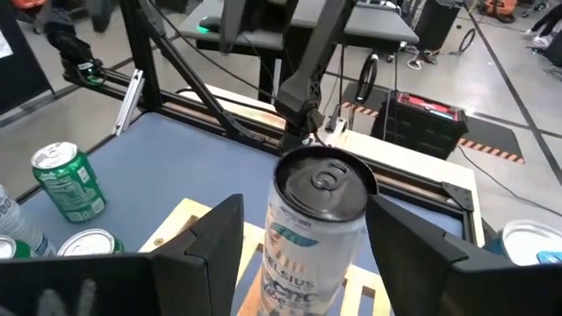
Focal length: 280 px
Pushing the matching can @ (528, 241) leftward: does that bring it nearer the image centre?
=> yes
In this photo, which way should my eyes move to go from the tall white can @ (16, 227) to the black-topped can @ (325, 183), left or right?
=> right
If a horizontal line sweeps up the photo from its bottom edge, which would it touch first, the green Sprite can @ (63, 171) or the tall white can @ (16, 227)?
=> the tall white can
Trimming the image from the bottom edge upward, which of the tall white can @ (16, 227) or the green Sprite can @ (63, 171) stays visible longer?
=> the green Sprite can
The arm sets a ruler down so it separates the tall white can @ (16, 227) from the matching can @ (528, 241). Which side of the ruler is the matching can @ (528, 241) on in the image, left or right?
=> right
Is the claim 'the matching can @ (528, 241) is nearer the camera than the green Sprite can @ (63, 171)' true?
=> yes
